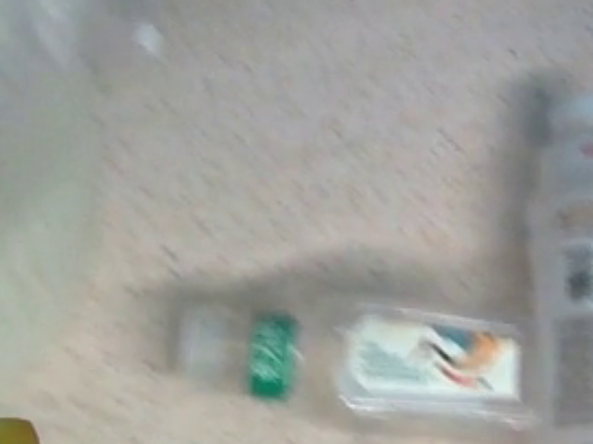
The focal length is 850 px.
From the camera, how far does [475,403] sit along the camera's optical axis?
14.82 inches

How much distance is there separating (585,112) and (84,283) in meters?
0.275

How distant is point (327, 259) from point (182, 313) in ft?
0.258

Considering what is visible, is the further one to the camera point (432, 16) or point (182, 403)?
point (432, 16)

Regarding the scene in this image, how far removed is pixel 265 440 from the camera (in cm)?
42.1

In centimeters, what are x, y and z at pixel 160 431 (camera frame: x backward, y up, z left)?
(-41.8, -9.7, 6.2)

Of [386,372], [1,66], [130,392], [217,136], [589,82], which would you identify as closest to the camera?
[1,66]

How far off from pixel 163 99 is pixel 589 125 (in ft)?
0.772

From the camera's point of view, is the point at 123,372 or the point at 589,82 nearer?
the point at 123,372

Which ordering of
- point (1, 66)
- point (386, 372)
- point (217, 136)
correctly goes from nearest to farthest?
1. point (1, 66)
2. point (386, 372)
3. point (217, 136)

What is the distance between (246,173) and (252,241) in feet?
0.128

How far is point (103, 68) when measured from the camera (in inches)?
19.05

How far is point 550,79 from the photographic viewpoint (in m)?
0.516

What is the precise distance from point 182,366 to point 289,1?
23.8cm

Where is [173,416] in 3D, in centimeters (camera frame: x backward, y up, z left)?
(-42.2, -9.1, 5.6)

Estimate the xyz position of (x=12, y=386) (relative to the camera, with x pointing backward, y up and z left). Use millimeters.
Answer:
(-416, -74, 128)

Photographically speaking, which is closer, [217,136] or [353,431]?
[353,431]

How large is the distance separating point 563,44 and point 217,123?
22.7cm

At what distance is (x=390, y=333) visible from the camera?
0.385 m

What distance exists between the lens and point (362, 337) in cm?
38.3

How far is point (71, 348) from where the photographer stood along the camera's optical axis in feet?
1.407

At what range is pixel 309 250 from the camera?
459 mm

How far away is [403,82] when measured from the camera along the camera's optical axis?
0.504 meters
